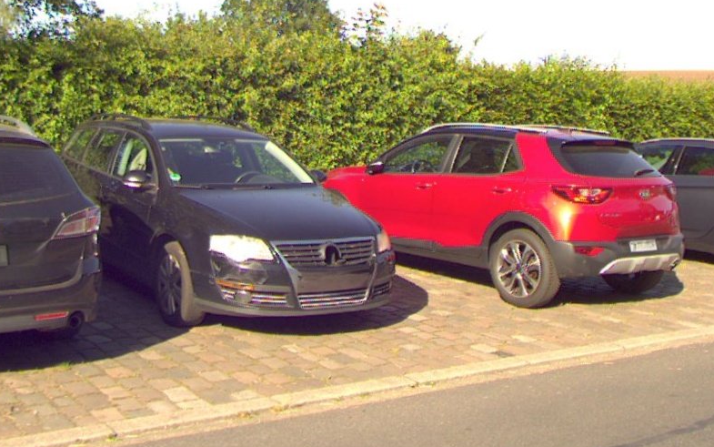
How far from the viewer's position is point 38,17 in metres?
10.7

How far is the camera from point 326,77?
1383 cm

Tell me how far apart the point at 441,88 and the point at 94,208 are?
10.2 m

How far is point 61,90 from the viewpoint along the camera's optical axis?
11.1m

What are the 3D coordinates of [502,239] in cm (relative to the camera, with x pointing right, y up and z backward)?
(125, -12, -814)

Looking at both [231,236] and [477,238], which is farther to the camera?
[477,238]

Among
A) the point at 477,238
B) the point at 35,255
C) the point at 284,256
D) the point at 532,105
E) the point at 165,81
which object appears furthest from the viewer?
the point at 532,105

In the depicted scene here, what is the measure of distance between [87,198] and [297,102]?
27.2 feet

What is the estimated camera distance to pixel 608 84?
18.3 m

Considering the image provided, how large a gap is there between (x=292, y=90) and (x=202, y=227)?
293 inches

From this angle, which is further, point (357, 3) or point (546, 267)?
point (357, 3)

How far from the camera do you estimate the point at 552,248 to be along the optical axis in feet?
25.4

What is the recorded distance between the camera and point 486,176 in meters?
8.30

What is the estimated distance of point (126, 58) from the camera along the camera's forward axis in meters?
11.8

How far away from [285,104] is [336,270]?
289 inches

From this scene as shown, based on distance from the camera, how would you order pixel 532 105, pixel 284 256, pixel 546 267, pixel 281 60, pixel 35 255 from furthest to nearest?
pixel 532 105 > pixel 281 60 > pixel 546 267 > pixel 284 256 > pixel 35 255

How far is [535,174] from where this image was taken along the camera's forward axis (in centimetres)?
792

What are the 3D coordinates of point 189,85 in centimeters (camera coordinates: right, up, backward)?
(-238, 188, -1246)

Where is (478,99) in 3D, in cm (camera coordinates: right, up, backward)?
(212, 213, -1615)

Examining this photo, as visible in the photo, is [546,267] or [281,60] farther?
[281,60]

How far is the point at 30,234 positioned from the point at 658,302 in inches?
221

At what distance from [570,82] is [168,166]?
1166 cm

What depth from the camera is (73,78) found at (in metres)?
11.2
